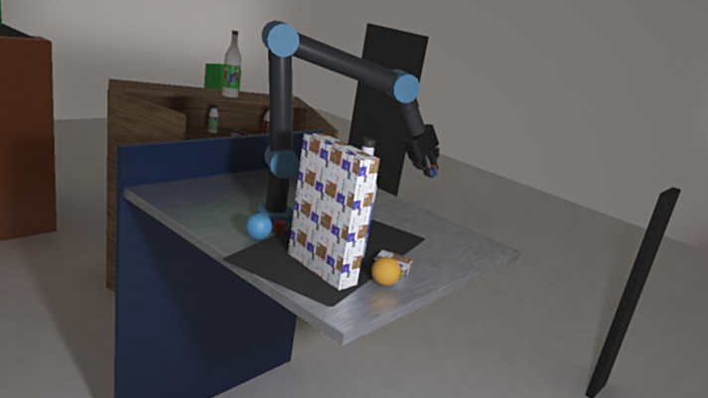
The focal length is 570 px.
Operator: is the ball seen at (258, 226) behind the spot at (343, 209) depth-wise
1: No
2: Yes
Robot: 2
Operator: The box seen at (332, 208) — depth?
1: 2.5 m
2: 1.3 m
Robot: 2
Operator: How far would I have to move to get from the spot at (393, 93) to the box seen at (332, 208) in a straight line?
1: 0.4 m
2: 0.2 m
Robot: 1
